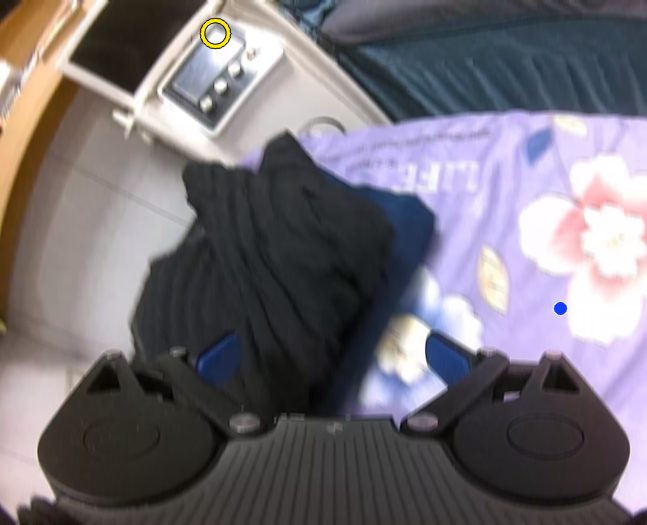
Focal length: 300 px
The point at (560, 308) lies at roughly 189 mm from the camera.
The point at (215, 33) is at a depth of 458 mm.
